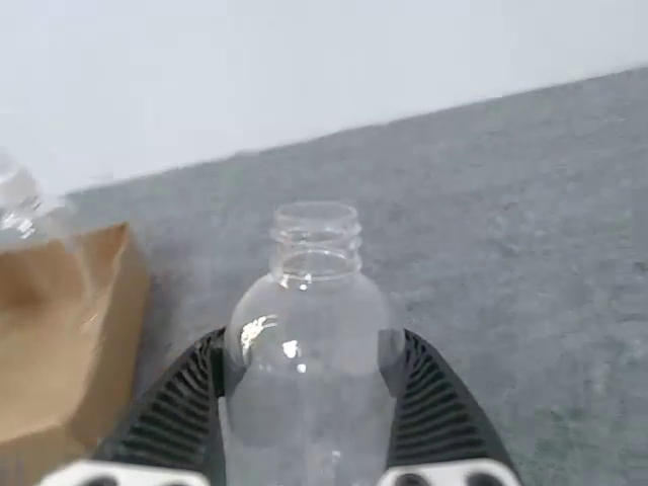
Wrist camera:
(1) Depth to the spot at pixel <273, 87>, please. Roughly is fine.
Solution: About 49cm.
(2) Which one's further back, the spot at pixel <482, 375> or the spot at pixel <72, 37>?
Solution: The spot at pixel <72, 37>.
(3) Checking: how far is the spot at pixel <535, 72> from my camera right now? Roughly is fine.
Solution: About 50cm.
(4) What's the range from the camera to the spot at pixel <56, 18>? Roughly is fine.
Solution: About 42cm.
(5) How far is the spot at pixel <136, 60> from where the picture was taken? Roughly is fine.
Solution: About 46cm.
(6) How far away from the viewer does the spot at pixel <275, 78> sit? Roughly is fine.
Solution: About 48cm.
